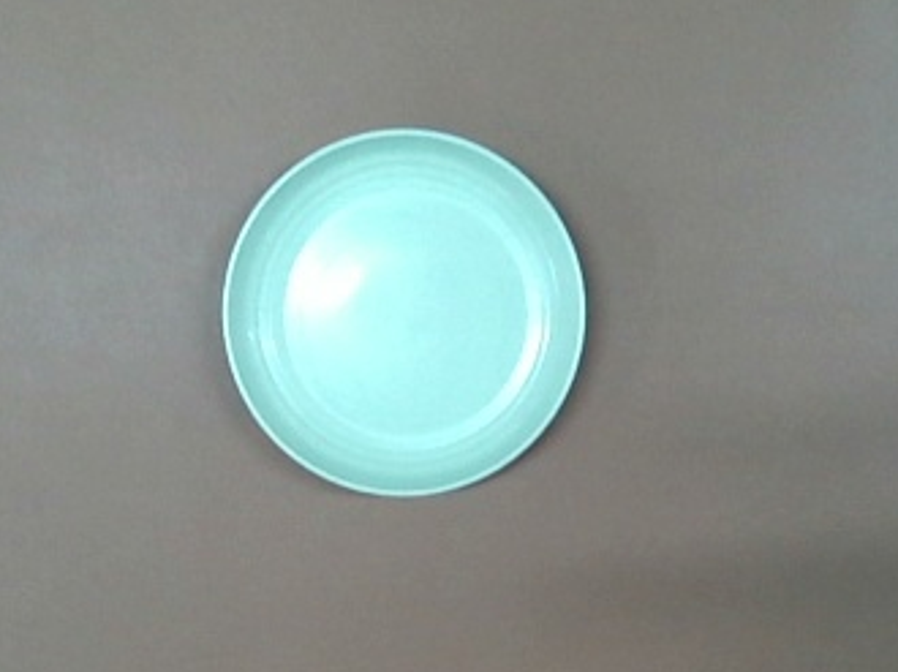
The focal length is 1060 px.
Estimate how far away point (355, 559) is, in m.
0.63
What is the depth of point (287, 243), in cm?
59.2
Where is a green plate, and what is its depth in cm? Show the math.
Position in the image: (404, 314)
Endpoints: (404, 129), (404, 496)
Span in the image = 496 - 129 = 367 px
Physical span ≈ 20.1 cm
Distance from the camera = focal length * physical span / span in the image = 1060 * 20.1 / 367 = 58.1 cm
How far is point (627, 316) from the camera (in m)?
0.60
